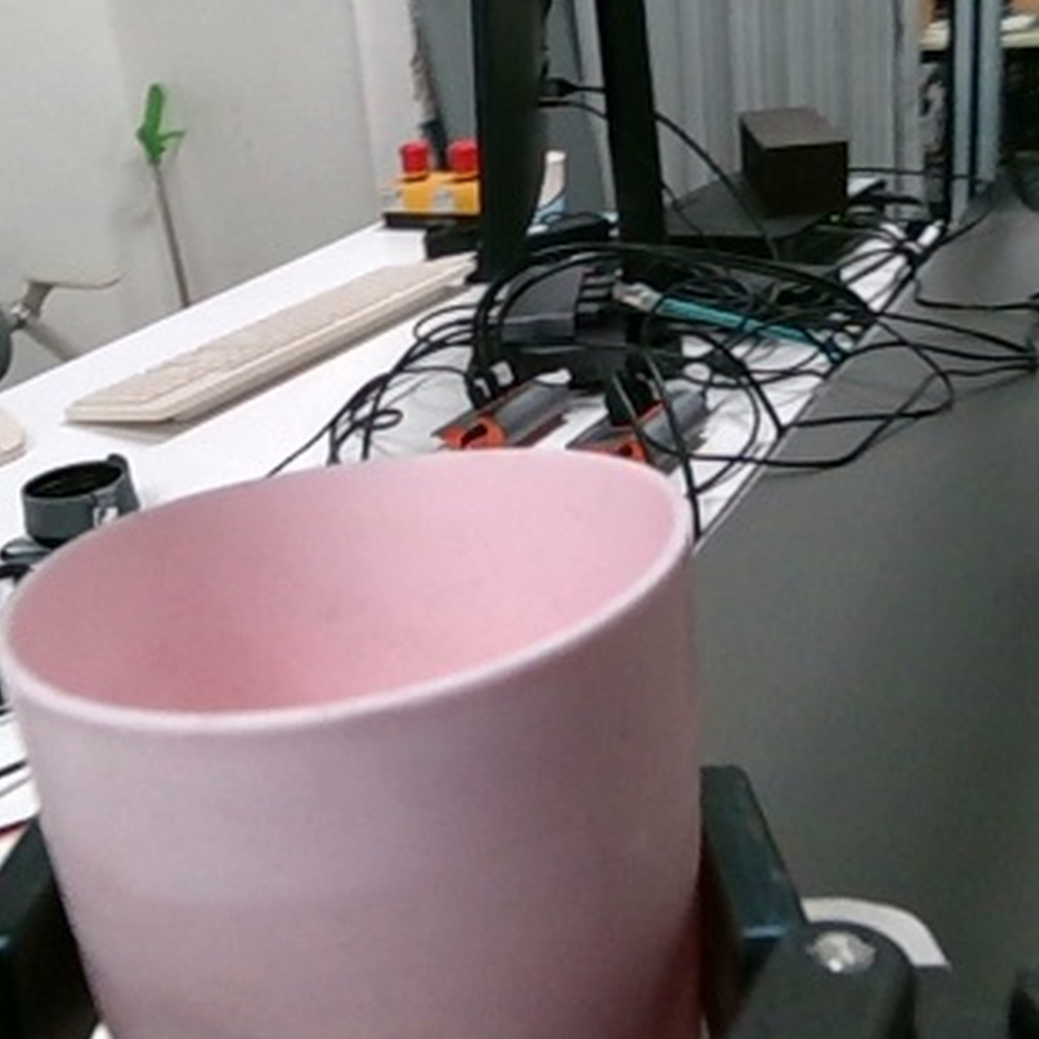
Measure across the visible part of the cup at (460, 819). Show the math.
Real size: about 5.7 cm
Opposite edges: (50, 838), (698, 808)
Apparent size = sqrt((698 - 50)^2 + (838 - 808)^2) = 649 px
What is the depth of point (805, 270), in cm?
113.3
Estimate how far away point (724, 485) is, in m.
0.83
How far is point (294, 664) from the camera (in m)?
0.15
